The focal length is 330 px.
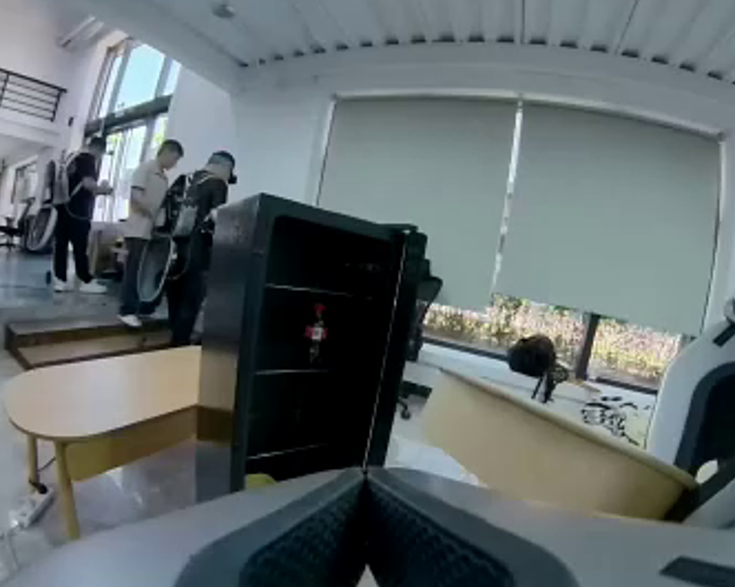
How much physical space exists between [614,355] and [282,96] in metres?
3.676

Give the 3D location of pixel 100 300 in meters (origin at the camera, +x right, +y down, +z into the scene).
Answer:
(-2.347, 0.042, 2.495)

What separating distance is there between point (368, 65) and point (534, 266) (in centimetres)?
213.7

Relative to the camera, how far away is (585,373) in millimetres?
2214

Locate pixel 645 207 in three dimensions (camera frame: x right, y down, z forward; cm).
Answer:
(207.5, -66.5, 204.4)

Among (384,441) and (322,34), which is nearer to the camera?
(384,441)

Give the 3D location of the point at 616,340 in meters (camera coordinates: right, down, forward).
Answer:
(1.908, 0.345, 2.197)

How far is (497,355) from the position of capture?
2459mm

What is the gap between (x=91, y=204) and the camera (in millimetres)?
2524

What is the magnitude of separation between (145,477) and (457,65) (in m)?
3.189

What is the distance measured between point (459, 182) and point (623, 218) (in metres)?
1.282

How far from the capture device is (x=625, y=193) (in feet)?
6.868

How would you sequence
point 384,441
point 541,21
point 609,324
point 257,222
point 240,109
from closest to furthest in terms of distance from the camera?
1. point 257,222
2. point 384,441
3. point 541,21
4. point 609,324
5. point 240,109

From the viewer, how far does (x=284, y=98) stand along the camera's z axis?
114.42 inches

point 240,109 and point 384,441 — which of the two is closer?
point 384,441

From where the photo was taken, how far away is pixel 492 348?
2.509 meters

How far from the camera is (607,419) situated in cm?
165.2

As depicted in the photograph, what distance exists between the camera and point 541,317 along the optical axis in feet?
7.745

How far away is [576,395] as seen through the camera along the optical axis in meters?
2.013

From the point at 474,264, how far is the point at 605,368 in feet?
4.350

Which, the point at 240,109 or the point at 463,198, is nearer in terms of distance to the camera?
the point at 463,198

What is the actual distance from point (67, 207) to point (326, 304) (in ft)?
10.244

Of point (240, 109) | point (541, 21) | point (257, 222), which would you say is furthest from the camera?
point (240, 109)
